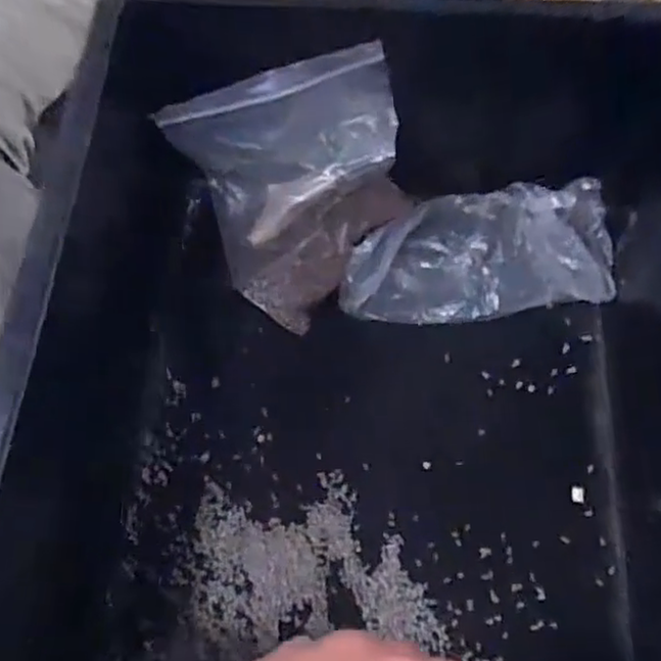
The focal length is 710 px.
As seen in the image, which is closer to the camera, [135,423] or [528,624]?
[528,624]

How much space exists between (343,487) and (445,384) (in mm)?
98

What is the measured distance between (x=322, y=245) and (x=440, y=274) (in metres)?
0.087

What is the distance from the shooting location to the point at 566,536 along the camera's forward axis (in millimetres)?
444

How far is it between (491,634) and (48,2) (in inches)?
23.03

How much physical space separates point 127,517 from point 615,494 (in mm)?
308

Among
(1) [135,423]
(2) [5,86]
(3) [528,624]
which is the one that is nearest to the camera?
(3) [528,624]

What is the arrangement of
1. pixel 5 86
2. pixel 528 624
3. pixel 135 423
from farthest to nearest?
pixel 5 86 > pixel 135 423 > pixel 528 624

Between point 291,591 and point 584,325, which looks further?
point 584,325

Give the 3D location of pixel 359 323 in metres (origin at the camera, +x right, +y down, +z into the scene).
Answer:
(0.020, -0.005, 0.505)

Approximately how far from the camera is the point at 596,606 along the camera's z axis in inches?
16.68

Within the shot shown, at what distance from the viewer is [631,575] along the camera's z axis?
42.7 centimetres

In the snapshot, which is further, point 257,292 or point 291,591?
point 257,292

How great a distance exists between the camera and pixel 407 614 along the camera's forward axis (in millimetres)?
425

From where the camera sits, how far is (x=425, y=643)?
41.8 cm

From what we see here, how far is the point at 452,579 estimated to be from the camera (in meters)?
0.434

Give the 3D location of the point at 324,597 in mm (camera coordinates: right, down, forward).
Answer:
(-4, 162, 432)

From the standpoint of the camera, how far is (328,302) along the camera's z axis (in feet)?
1.672

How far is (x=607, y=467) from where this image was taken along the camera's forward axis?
456 millimetres

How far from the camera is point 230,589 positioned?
43.5 cm

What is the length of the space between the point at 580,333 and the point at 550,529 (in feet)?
0.455

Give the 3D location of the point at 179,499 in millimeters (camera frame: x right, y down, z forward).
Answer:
(-97, 108, 456)

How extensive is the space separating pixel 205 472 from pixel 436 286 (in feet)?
0.672
